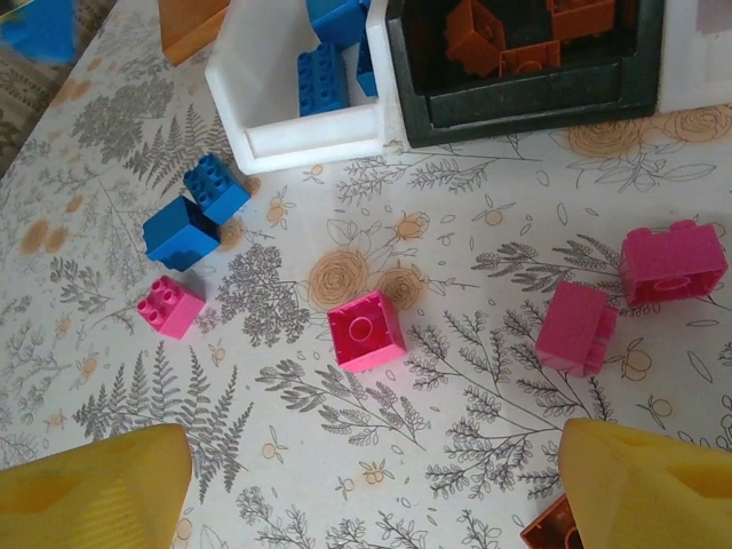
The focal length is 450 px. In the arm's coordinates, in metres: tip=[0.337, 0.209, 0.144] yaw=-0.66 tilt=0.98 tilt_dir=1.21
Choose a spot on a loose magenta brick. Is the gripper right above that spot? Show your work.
Loose magenta brick: at (366, 329)
Spot straight below the gripper: (490, 472)
Gap right in the picture ≈ -0.050 m
Gap up in the picture ≈ 0.068 m
Picture right, in the arm's axes = (cos(yaw), sin(yaw)) = (cos(-0.66), sin(-0.66)) = (0.790, -0.613)
Picture up, in the arm's axes = (-sin(yaw), cos(yaw)) = (0.613, 0.790)
Move = gap right × picture right + gap up × picture up = -0.050 × (0.790, -0.613) + 0.068 × (0.613, 0.790) = (0.002, 0.084) m
Goal = tip + move = (0.337, 0.209) + (0.002, 0.084) = (0.339, 0.293) m
Distance to move = √(0.002² + 0.084²) = 0.084 m
Lined up (within 0.02 m)? 0.084 ≥ 0.02, so no
